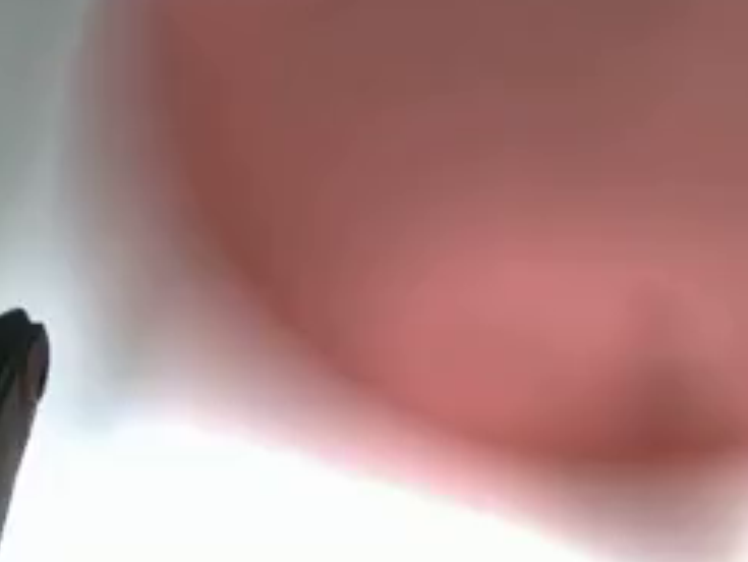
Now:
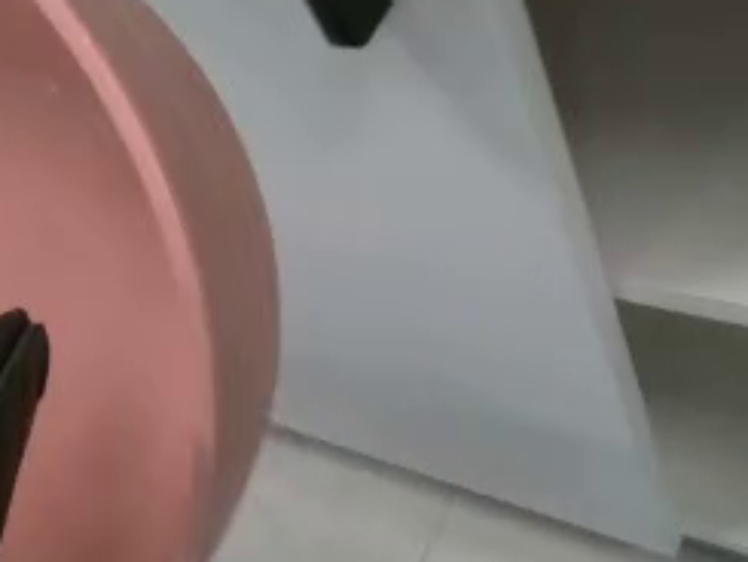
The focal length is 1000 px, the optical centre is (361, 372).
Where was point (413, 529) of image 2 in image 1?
out of view
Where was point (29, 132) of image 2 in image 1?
out of view
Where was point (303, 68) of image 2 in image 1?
out of view
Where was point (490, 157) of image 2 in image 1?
out of view
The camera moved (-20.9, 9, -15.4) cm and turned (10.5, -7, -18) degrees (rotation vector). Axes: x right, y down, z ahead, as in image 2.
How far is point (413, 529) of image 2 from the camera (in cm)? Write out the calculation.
In image 1: out of view, so can't triangulate
Estimated depth ≈ 80.2 cm
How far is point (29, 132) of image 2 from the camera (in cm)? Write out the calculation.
In image 1: out of view, so can't triangulate
Estimated depth ≈ 17.8 cm
